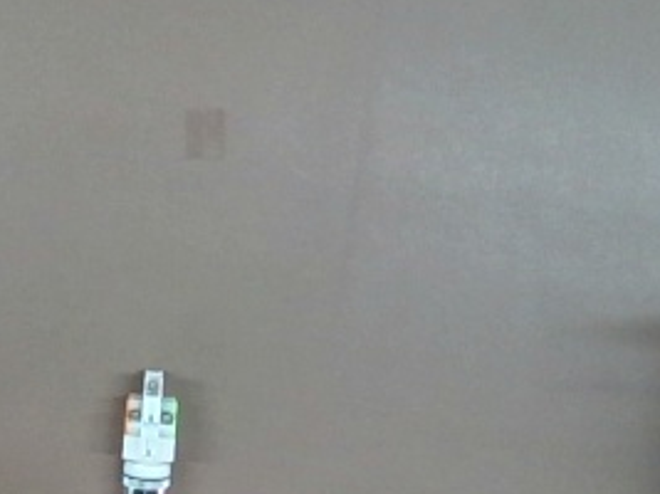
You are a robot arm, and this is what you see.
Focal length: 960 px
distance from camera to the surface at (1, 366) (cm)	55.3
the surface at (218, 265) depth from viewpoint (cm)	57.8
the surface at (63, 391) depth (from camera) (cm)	56.1
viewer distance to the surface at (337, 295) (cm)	59.2
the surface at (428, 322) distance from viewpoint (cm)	60.3
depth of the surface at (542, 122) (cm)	61.5
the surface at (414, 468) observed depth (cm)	60.2
